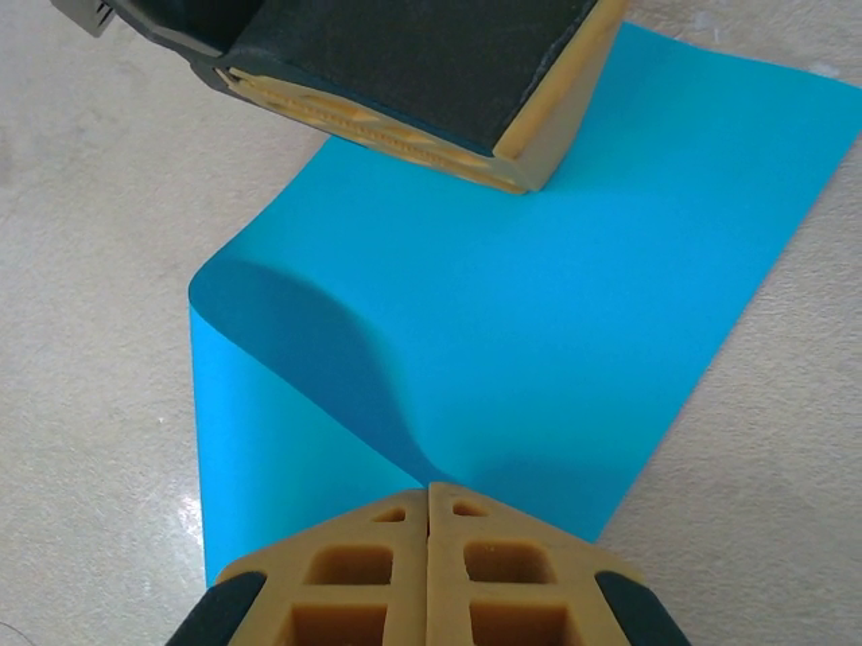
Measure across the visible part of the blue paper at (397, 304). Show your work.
Real size ≈ 12.1 cm
Opposite edges: (193, 327), (772, 264)
Size in the image = sqrt((772 - 193)^2 + (327 - 264)^2) = 582 px
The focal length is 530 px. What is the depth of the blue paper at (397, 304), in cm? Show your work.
Depth = focal length * real size / size in the image = 530 * 12.1 / 582 = 11.0 cm
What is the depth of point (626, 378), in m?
0.101
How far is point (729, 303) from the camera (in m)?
0.100
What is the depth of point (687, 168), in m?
0.108
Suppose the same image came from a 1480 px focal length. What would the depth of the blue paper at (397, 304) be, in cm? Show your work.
Depth = focal length * real size / size in the image = 1480 * 12.1 / 582 = 30.8 cm
